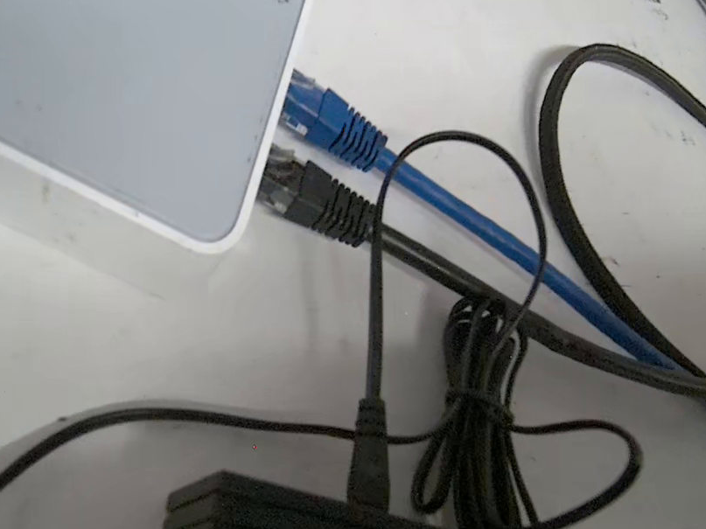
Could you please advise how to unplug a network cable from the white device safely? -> Press the clip, pull the connector
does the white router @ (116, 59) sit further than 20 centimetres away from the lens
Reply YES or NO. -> NO.
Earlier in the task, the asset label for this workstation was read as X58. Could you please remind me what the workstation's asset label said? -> The workstation's asset label said X58.
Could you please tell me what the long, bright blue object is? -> A network cable
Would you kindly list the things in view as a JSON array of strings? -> ["white device with rounded corners", "blue network cable", "black network cable", "bundled black cord", "black box with a cord plugged in", "white surface"]
